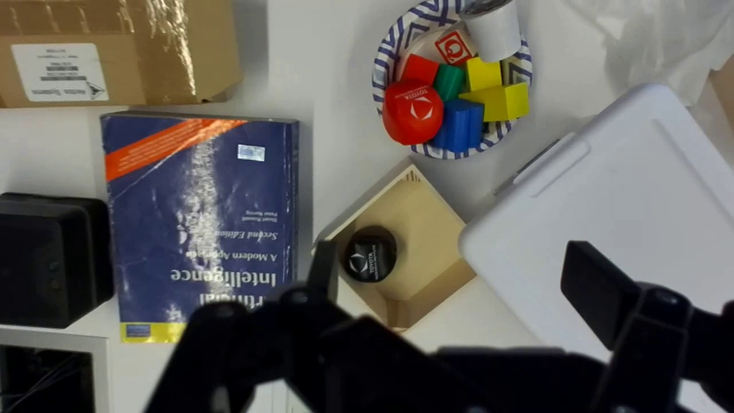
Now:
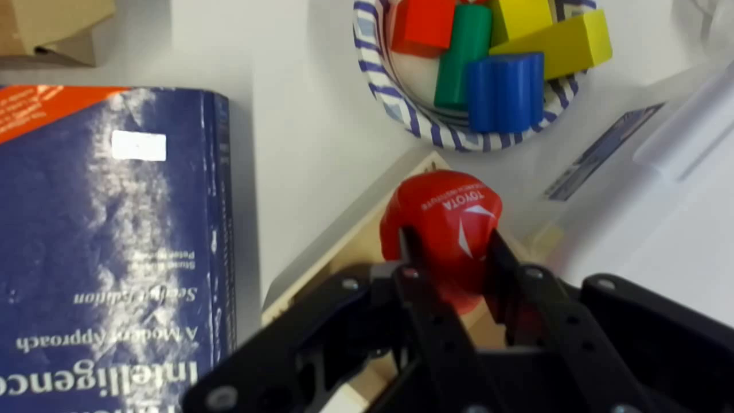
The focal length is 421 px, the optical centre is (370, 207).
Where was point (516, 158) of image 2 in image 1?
[481, 161]
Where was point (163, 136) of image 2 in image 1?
[263, 148]
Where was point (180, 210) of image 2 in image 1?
[271, 190]
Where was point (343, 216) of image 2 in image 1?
[364, 196]
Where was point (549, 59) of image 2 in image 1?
[487, 109]
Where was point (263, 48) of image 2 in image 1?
[320, 92]
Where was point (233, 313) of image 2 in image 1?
[296, 249]
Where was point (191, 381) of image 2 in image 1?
[272, 284]
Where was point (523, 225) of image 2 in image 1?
[482, 208]
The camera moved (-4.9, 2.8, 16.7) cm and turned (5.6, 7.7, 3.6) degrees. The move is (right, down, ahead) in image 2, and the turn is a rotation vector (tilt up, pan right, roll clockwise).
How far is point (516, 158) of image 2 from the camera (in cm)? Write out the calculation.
In image 1: (481, 161)
Lens distortion: small
Without the rotation = (481, 161) rotated by (-5.6, -7.7, -3.6) degrees = (420, 198)
Parallax in x = 420 - 516 = -96 px
Pixels from centre = 420 - 370 = 50 px
Depth = (focal length * move right - pixels from centre * move ahead) / parallax = (421 * (-4.9) - 50 * 16.7) / (-96) = (-2062.9 - 835) / (-96) = -2897.9 / (-96) = 30.2 cm
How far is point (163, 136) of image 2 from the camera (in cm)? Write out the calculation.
In image 1: (263, 148)
Lens distortion: small
Without the rotation = (263, 148) rotated by (-5.6, -7.7, -3.6) degrees = (199, 197)
Parallax in y = 197 - 136 = 61 px
Pixels from centre = 197 - 207 = -10 px
Depth = (focal length * move down - pixels from centre * move ahead) / parallax = (421 * 2.8 - (-10) * 16.7) / 61 = (1178.8 - (-167)) / 61 = 1345.8 / 61 = 22.1 cm
